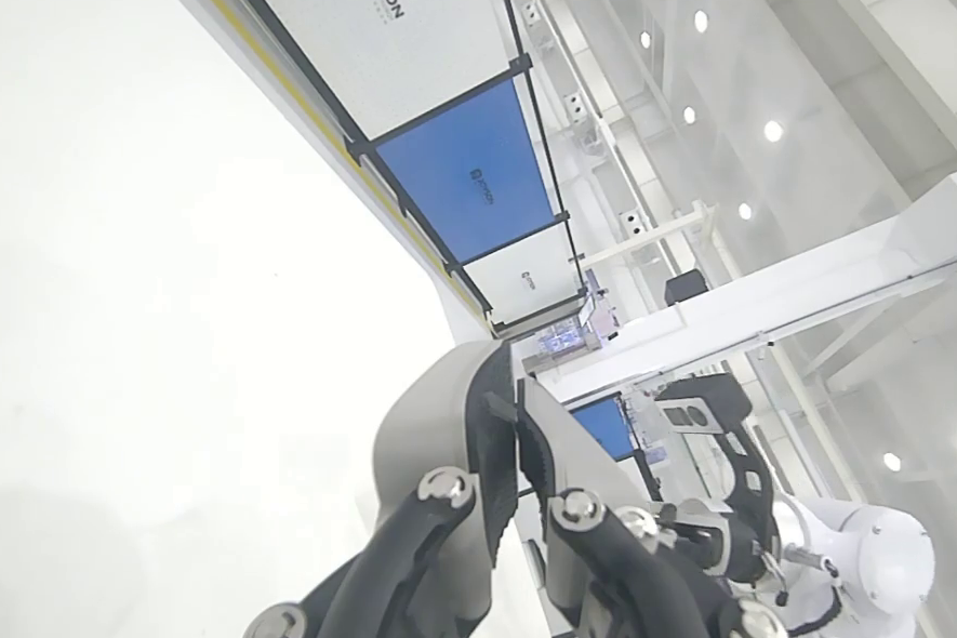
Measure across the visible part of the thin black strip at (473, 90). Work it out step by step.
True span ≈ 70.5 cm
Endpoints: (377, 146), (529, 59)
Span in pixels = √((529 - 377)² + (146 - 59)²) = 175 px
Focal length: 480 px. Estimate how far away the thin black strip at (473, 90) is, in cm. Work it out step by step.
Depth = focal length · true span / span in pixels = 480 · 70.5 / 175 = 193.4 cm
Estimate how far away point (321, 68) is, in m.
1.726
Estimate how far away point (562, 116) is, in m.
4.821
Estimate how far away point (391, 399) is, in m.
0.460
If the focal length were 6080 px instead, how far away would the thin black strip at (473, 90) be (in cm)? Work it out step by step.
Depth = focal length · true span / span in pixels = 6080 · 70.5 / 175 = 2449.4 cm
